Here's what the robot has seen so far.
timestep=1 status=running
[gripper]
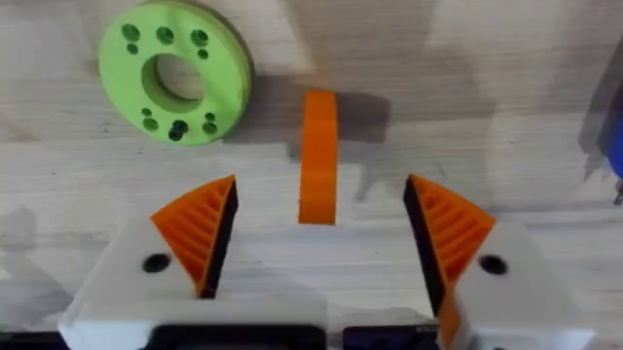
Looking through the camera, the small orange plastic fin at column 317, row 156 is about 19 cm away.
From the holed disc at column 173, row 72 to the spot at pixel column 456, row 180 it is 22 cm.
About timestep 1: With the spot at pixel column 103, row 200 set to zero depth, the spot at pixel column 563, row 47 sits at -8 cm.
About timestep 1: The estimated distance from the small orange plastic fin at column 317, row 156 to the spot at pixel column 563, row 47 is 17 cm.
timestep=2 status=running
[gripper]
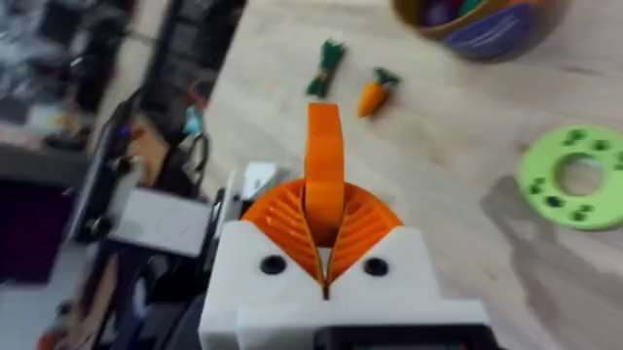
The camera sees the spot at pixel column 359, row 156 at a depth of 51 cm.
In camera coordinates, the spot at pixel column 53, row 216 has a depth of 163 cm.
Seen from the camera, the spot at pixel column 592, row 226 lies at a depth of 28 cm.
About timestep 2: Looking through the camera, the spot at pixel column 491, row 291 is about 34 cm away.
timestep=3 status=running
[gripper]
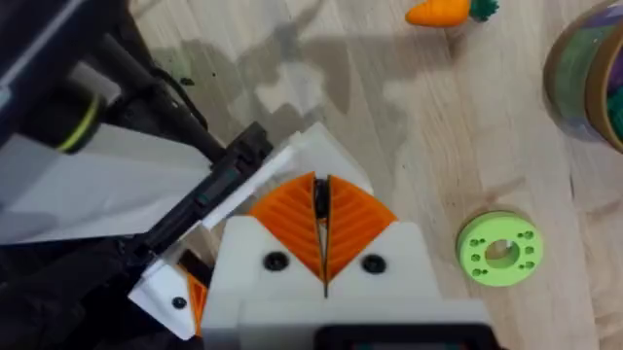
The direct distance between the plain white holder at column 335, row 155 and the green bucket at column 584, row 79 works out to 23 cm.
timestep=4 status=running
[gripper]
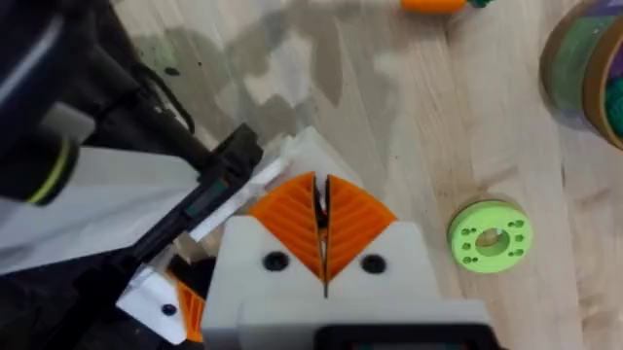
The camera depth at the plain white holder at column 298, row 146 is 19 cm.
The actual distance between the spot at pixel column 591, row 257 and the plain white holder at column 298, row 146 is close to 43 cm.
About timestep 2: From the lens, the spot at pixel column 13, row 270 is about 163 cm away.
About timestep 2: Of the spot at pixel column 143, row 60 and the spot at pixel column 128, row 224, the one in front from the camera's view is the spot at pixel column 128, row 224.
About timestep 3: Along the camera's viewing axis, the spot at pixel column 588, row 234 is 40 cm out.
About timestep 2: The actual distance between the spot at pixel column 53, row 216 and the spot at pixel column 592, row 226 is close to 196 cm.
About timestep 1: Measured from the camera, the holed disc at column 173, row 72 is 23 cm away.
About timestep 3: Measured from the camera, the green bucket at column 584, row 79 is 28 cm away.
